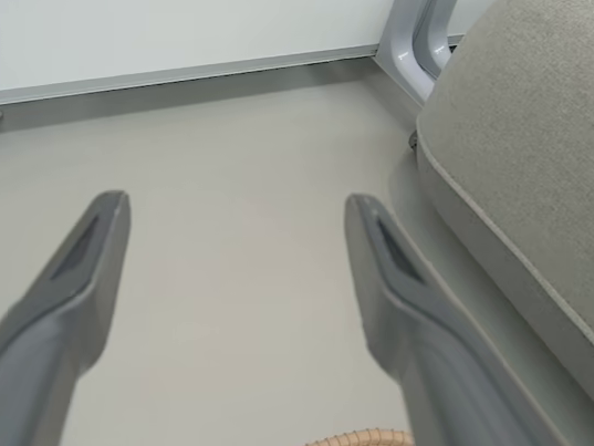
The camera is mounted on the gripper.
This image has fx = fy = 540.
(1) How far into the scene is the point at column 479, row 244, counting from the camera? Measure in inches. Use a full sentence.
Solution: The distance from the camera to the point at column 479, row 244 is 23.9 in.
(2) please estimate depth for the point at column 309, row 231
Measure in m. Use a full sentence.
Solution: Seen from the camera, the point at column 309, row 231 lies at a depth of 0.697 m.
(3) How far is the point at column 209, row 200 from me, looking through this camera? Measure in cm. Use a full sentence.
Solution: The point at column 209, row 200 has a depth from the camera of 70.0 cm.
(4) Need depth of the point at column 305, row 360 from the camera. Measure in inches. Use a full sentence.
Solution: The point at column 305, row 360 is at a depth of 22.6 in.
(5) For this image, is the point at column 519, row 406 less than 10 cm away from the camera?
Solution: yes
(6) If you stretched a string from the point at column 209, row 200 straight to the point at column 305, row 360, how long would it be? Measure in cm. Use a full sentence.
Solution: As the crow flies, the point at column 209, row 200 to the point at column 305, row 360 is 24.8 cm.
